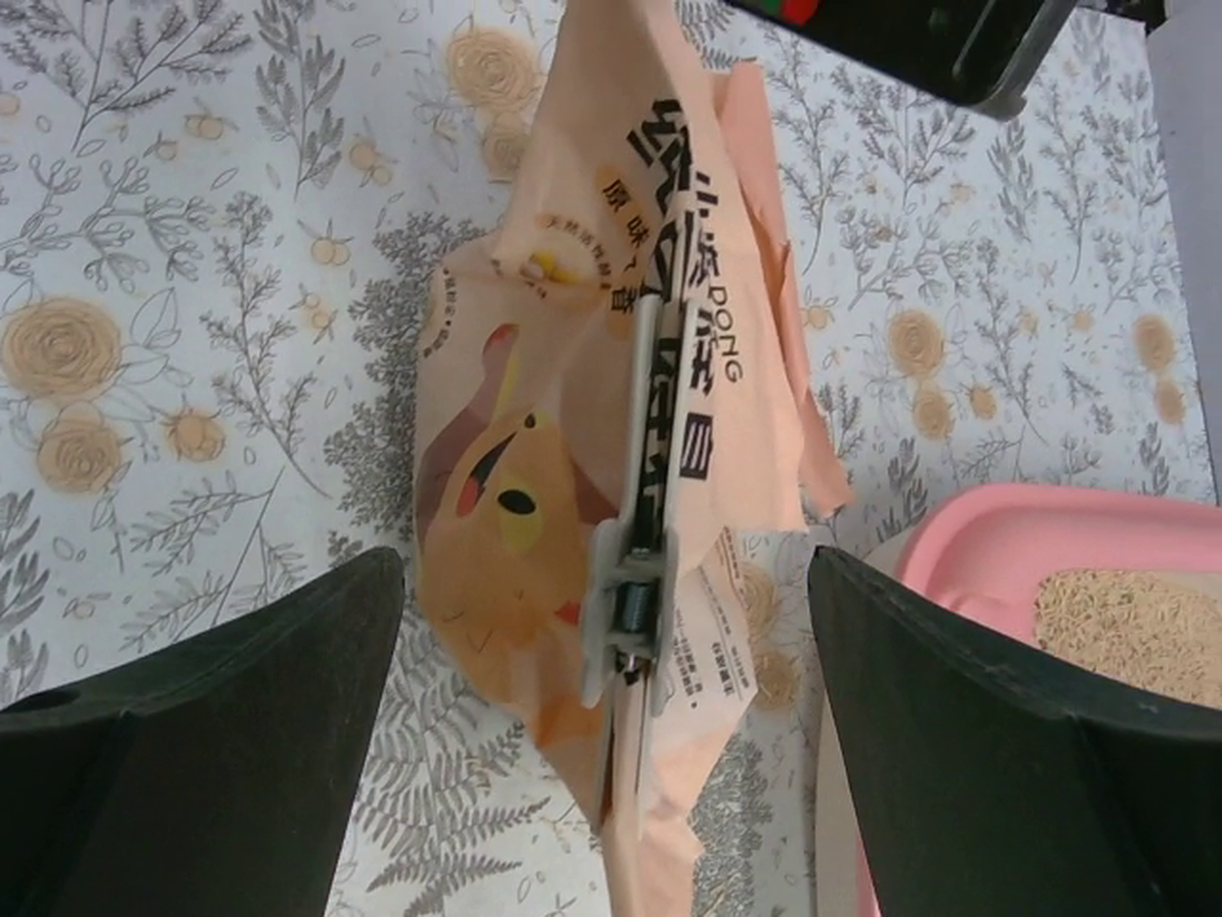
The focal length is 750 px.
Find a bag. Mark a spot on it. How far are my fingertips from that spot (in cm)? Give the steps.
Where the fingertips would meet: pixel (604, 563), depth ≈ 14.9 cm
Bag: pixel (646, 191), depth ≈ 21.0 cm
Forward = object depth - fingertip depth = 21.0 - 14.9 = 6.1 cm
Right of the fingertips ≈ 1.1 cm
Down from the fingertips ≈ -9.6 cm
Total distance = √(forward² + right² + down²) = √(6.1² + 1.1² + (-9.6)²) = 11.4 cm
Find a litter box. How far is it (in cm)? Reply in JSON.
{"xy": [978, 558], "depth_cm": 29.6}
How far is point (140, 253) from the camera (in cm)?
29.2
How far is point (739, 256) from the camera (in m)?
0.228
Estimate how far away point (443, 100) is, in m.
0.344
